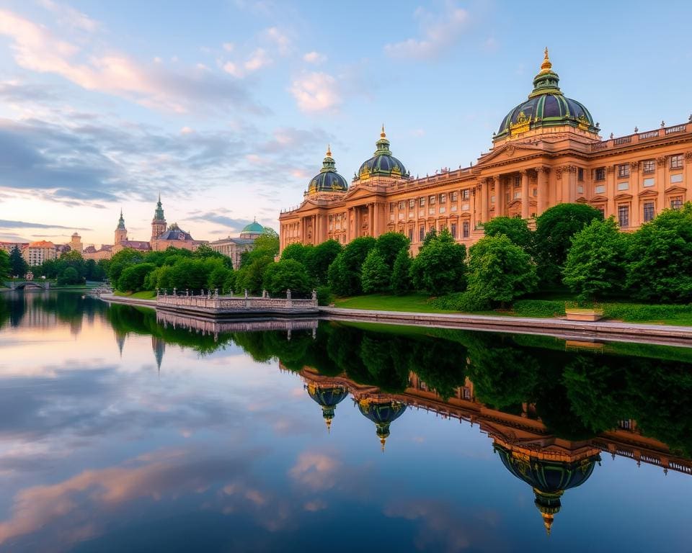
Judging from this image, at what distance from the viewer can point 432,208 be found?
78.0 m

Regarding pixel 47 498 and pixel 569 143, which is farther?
pixel 569 143

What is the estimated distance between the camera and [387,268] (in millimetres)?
58375

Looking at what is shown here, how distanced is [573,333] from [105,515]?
30.3 metres

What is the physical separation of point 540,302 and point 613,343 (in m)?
14.0

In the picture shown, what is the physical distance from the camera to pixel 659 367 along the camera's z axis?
64.4ft

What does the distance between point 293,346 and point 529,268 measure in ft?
80.9

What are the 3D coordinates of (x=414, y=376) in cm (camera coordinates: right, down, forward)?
(233, 337, 1817)

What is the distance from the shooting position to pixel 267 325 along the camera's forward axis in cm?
4191

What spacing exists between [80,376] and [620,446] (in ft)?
53.4

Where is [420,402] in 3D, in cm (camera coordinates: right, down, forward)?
(200, 337, 1440)

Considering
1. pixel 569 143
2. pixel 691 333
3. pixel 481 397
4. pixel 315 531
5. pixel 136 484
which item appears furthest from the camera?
pixel 569 143

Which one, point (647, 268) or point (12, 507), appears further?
point (647, 268)

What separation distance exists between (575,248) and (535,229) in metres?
15.7

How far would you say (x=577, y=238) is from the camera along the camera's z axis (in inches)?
1622

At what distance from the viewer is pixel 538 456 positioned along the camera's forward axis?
32.9 feet

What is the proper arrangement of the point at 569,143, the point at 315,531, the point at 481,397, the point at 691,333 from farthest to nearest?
the point at 569,143 → the point at 691,333 → the point at 481,397 → the point at 315,531

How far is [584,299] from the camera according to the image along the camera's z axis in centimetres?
3972

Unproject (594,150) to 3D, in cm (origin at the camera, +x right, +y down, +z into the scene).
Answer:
(2716, -1376, 5884)

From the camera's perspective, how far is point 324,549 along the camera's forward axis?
266 inches

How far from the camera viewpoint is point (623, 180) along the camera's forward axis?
56.5 meters

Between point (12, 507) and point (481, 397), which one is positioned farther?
point (481, 397)

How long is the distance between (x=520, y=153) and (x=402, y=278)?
2037 centimetres
